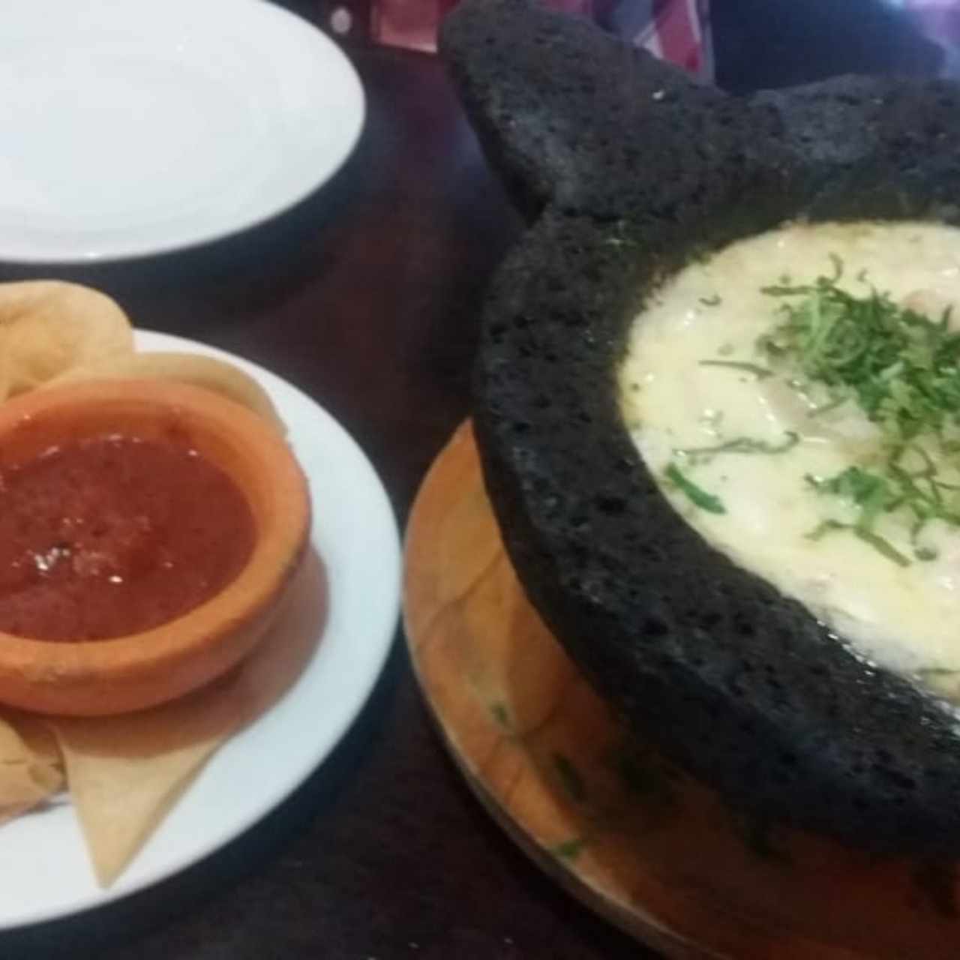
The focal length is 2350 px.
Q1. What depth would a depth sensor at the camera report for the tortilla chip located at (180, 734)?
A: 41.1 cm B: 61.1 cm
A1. B

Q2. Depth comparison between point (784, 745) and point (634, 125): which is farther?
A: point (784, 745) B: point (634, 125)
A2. B

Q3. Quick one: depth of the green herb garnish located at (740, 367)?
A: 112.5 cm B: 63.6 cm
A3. B

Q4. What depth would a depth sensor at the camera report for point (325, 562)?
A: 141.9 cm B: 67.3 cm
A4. B

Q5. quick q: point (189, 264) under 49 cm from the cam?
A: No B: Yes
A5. A

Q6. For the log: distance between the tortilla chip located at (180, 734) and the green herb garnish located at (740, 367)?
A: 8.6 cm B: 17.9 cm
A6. B

